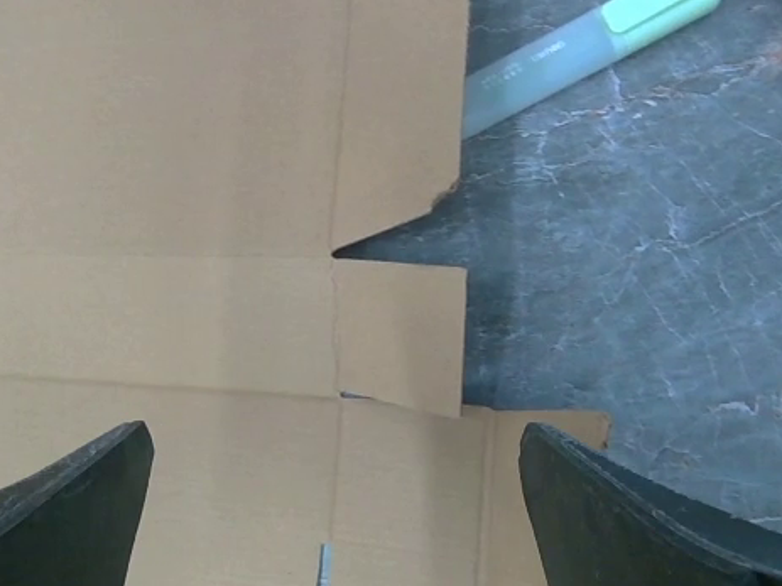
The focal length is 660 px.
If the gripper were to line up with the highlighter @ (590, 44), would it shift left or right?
right
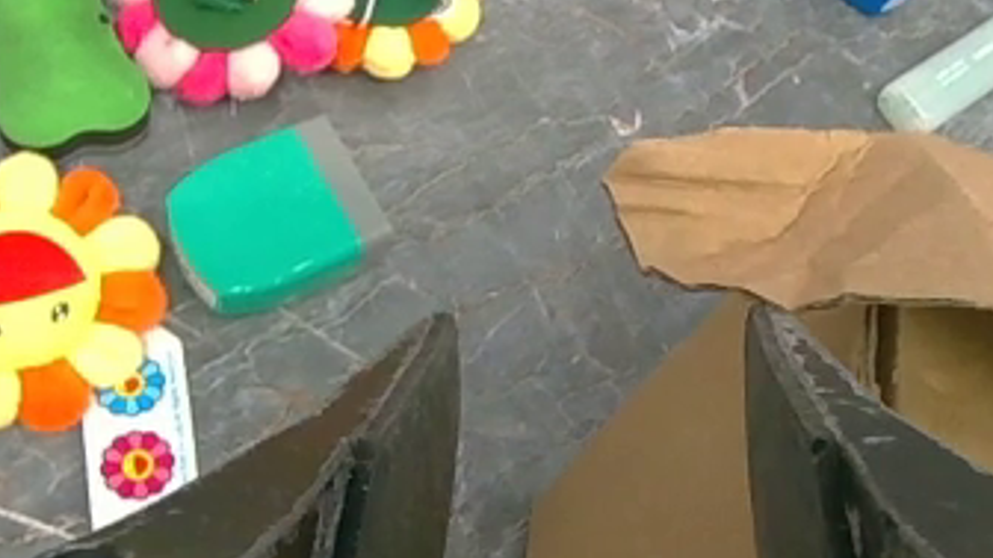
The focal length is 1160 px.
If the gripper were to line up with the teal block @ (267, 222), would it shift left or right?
left
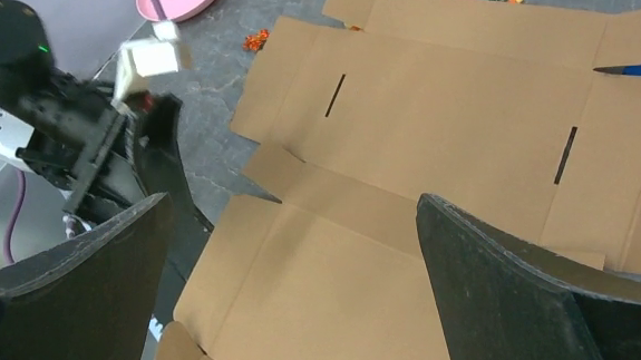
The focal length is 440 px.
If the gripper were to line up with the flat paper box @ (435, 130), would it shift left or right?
right
